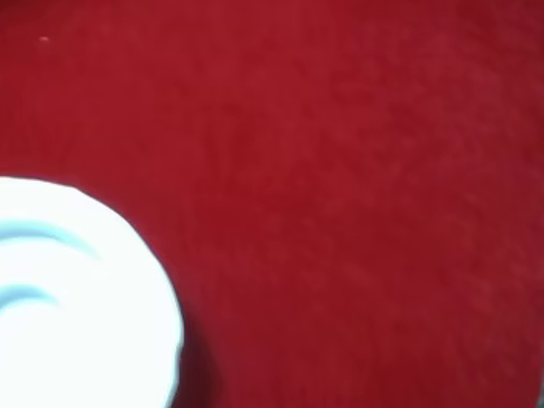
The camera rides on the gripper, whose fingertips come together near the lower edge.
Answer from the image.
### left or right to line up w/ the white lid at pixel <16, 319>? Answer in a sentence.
To line up with the white lid at pixel <16, 319>, the gripper must shift left.

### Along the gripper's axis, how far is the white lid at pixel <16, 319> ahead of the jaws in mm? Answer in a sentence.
The white lid at pixel <16, 319> lies ahead of the gripper tips, along the gripper axis, by 173 millimeters.

